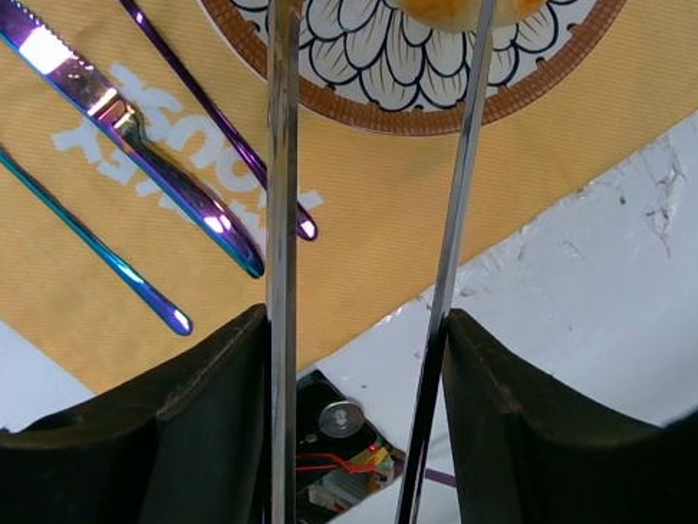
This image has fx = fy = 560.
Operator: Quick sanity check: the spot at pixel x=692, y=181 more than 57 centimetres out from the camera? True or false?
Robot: False
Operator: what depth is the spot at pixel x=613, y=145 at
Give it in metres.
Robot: The depth is 0.311 metres.
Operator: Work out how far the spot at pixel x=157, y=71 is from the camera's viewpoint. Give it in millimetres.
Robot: Around 267 millimetres.
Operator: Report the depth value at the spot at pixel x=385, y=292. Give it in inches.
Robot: It's 13.3 inches away.
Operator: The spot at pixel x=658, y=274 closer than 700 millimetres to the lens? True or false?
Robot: True
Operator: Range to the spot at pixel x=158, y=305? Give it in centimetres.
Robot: Close to 32.2 centimetres.
